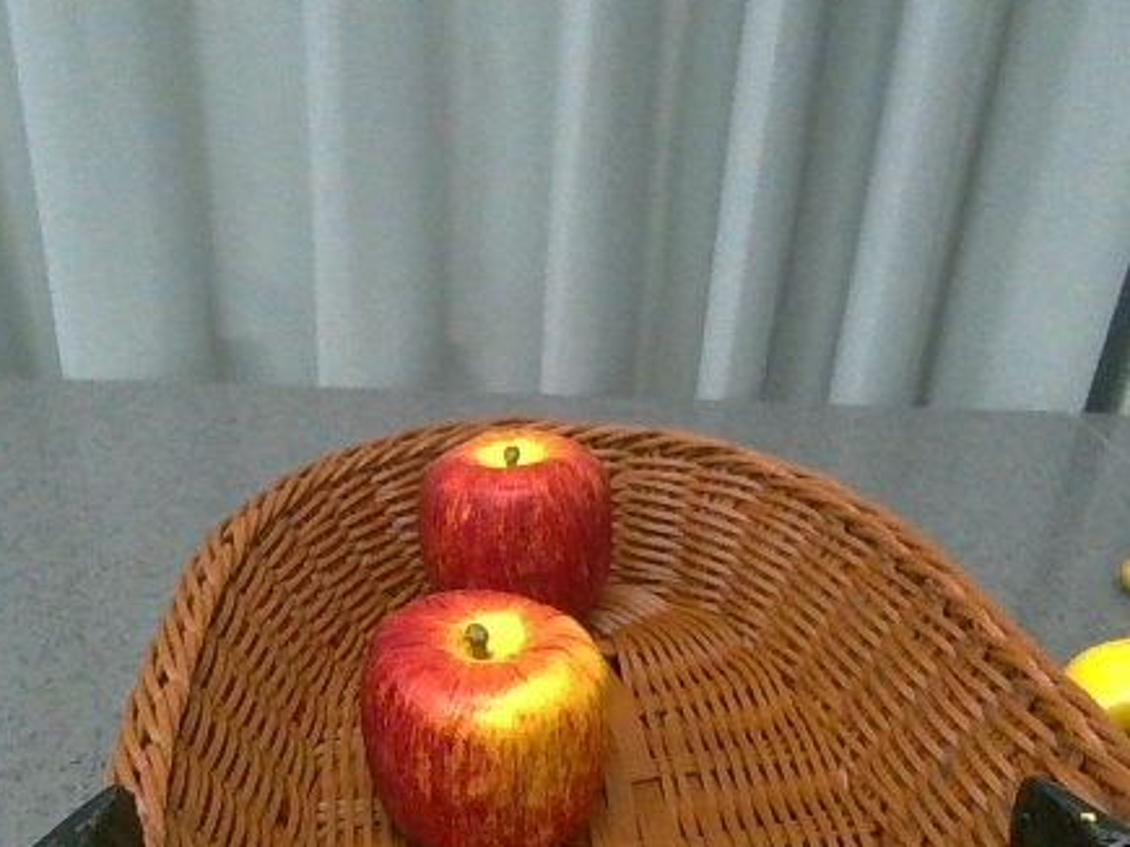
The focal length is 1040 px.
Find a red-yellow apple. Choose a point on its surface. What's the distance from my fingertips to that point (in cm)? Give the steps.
Where the fingertips would meet: at (555, 798), depth ≈ 10.2 cm
Red-yellow apple: at (484, 682), depth ≈ 25.9 cm
Forward = object depth − fingertip depth = 25.9 − 10.2 = 15.7 cm
Right of the fingertips ≈ -0.4 cm
Down from the fingertips ≈ 0.4 cm
Straight-line distance = √(forward² + right² + down²) = √(15.7² + (-0.4)² + 0.4²) = 15.7 cm
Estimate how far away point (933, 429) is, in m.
0.611
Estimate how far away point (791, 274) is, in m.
0.636
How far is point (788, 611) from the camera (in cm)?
36.5
